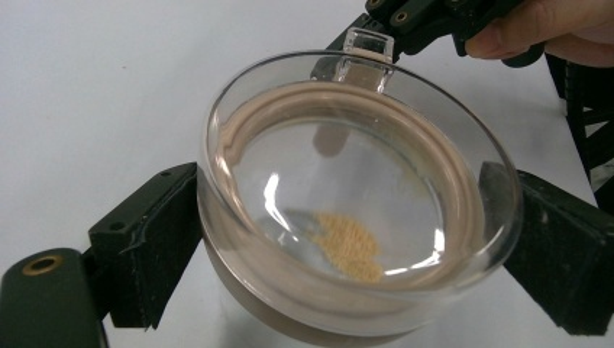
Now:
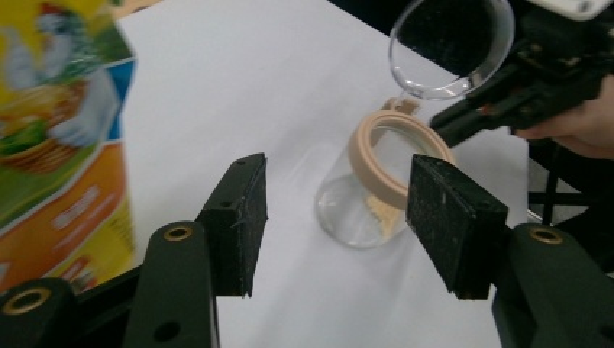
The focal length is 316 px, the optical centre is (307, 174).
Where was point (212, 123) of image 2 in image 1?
[26, 186]
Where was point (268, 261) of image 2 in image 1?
out of view
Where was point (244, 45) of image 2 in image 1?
[94, 40]
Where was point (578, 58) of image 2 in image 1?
out of view
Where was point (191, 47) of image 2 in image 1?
out of view
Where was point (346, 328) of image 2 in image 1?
out of view
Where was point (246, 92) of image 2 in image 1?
[97, 112]
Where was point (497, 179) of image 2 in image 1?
[526, 137]
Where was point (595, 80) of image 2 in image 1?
out of view
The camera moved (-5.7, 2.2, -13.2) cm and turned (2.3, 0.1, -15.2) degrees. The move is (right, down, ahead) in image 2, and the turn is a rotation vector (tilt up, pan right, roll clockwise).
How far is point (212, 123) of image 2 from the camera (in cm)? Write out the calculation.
Same point in image 1: (26, 186)
Lens distortion: small
Without the rotation = (26, 186) rotated by (-2.3, -0.1, 15.2) degrees = (31, 124)
Parallax in x = 31 - 212 = -181 px
Pixels from centre = 31 - 307 = -276 px
Depth = (focal length * move right - pixels from centre * move ahead) / parallax = (316 * (-5.7) - (-276) * (-13.2)) / (-181) = (-1801.2 - 3643.2) / (-181) = -5444.4 / (-181) = 30.1 cm
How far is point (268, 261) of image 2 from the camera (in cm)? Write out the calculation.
Same point in image 1: out of view, so can't triangulate
Estimated depth ~ 24.3 cm
